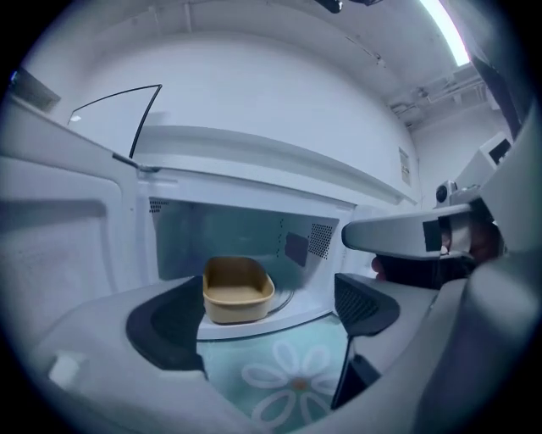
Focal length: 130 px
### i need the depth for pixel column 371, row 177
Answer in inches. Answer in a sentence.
Measured from the camera, pixel column 371, row 177 is 45.0 in away.

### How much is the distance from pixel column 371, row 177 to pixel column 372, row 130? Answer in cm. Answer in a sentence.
Pixel column 371, row 177 and pixel column 372, row 130 sit about 63.2 cm from each other.

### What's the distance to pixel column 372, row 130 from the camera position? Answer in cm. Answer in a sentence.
Pixel column 372, row 130 sits 112.5 cm from the camera.

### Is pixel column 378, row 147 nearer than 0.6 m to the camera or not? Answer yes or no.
no

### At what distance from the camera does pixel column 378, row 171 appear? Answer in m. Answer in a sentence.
The camera is separated from pixel column 378, row 171 by 1.154 m.

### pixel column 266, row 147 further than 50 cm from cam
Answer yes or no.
yes

